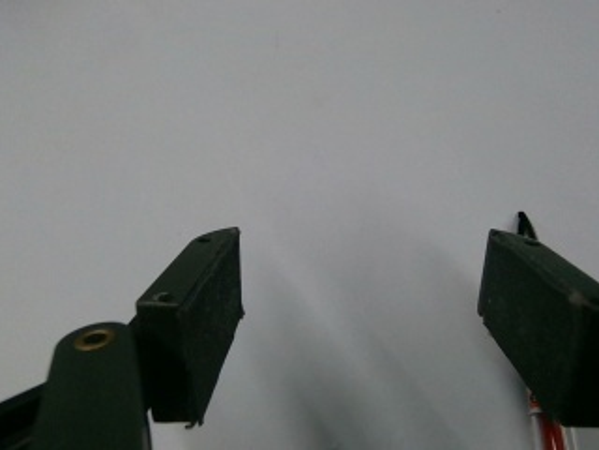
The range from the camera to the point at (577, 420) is 0.070 m.
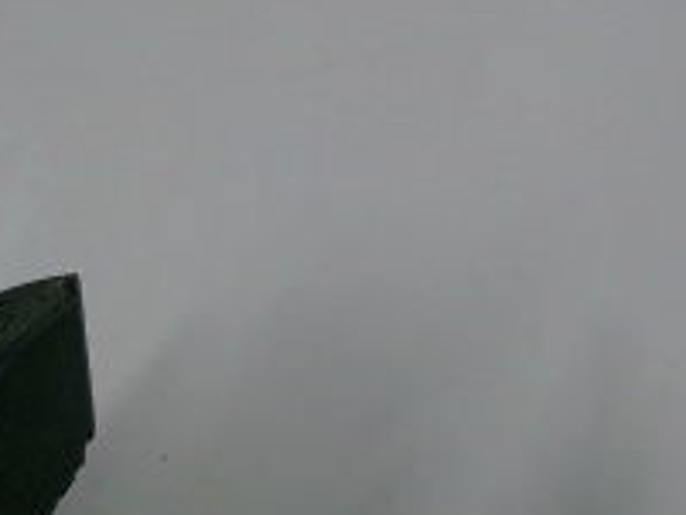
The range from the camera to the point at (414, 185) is 0.203 m.
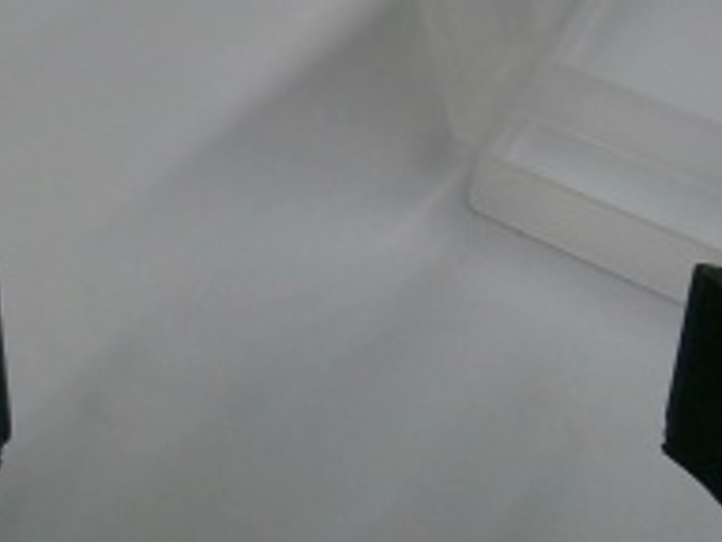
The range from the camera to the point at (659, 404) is 0.186 m.
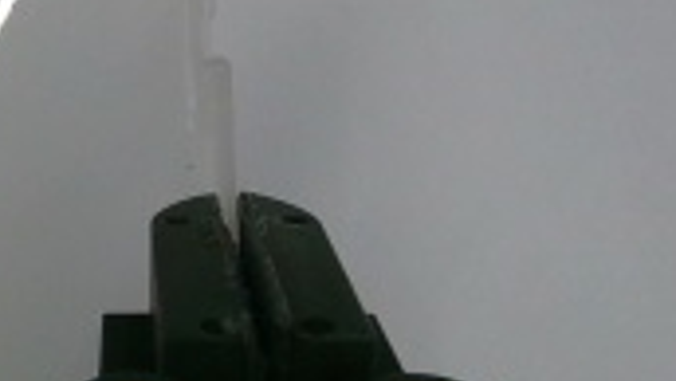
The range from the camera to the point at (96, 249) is 0.183 m.
